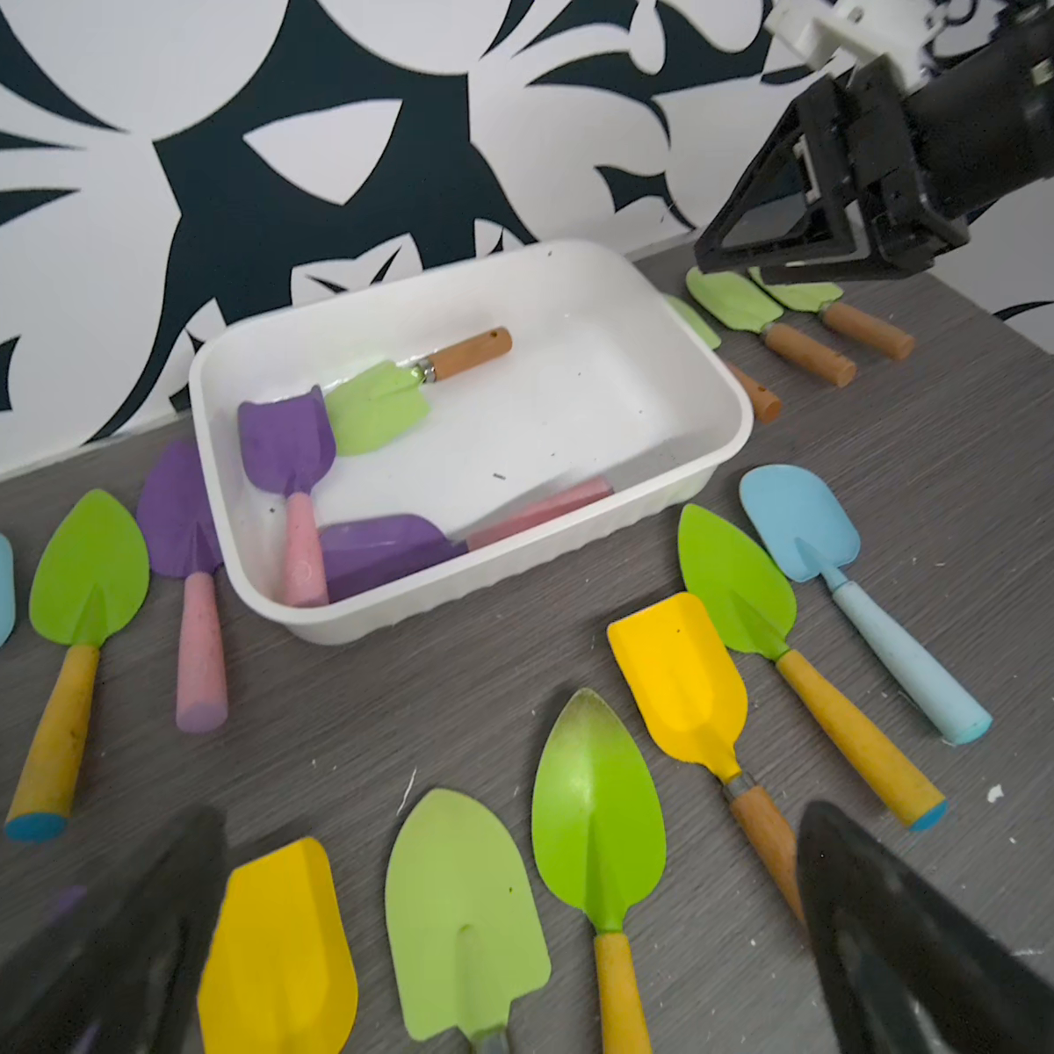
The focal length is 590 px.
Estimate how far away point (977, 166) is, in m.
0.249
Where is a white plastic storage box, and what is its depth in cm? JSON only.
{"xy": [612, 397], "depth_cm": 49.9}
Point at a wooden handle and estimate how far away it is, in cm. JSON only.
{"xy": [846, 320], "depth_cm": 54.9}
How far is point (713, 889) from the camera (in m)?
0.309
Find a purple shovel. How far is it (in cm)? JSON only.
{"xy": [173, 514], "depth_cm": 42.1}
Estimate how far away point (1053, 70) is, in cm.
22.5
